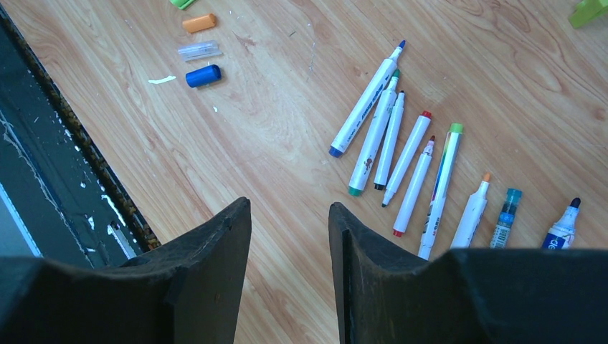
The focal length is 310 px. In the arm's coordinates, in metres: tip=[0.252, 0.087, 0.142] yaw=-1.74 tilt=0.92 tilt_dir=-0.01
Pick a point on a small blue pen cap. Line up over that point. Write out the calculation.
Small blue pen cap: at (206, 75)
Spot straight below the gripper: (326, 193)
Offset right in the image ~ -0.113 m
Offset up in the image ~ 0.113 m
Image right, in the arm's axes = (cos(yaw), sin(yaw)) = (cos(-1.74), sin(-1.74)) = (-0.168, -0.986)
Image up, in the arm's axes = (-sin(yaw), cos(yaw)) = (0.986, -0.168)
Move = offset right * image right + offset up * image up = -0.113 * (-0.168, -0.986) + 0.113 * (0.986, -0.168) = (0.130, 0.092) m
Target = tip + move = (0.252, 0.087) + (0.130, 0.092) = (0.382, 0.179) m
Distance to move = sqrt(0.130**2 + 0.092**2) = 0.159 m
Lined up already (within 0.02 m)? 0.159 >= 0.02, so no
